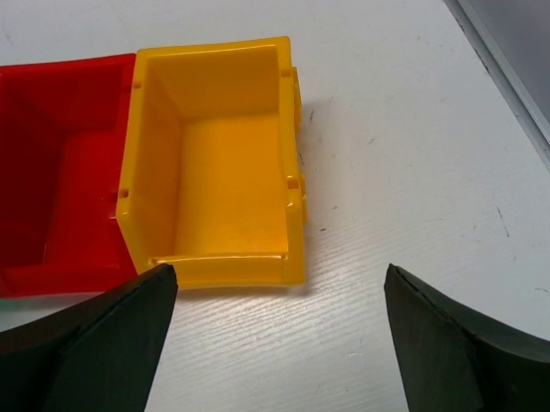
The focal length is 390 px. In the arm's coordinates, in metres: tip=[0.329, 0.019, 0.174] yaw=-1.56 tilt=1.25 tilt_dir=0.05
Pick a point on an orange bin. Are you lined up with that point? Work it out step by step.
Orange bin: pixel (217, 166)
Going straight down, the gripper lands at: (314, 325)
Gap right in the image ≈ -0.085 m
Gap up in the image ≈ 0.139 m
Image right, in the arm's axes = (cos(yaw), sin(yaw)) = (cos(-1.56), sin(-1.56)) = (0.011, -1.000)
Image up, in the arm's axes = (-sin(yaw), cos(yaw)) = (1.000, 0.011)
Move = gap right × image right + gap up × image up = -0.085 × (0.011, -1.000) + 0.139 × (1.000, 0.011) = (0.138, 0.087) m
Goal = tip + move = (0.329, 0.019) + (0.138, 0.087) = (0.467, 0.106) m
Length of the move = √(0.138² + 0.087²) = 0.163 m
Lined up (within 0.02 m)? 0.163 ≥ 0.02, so no
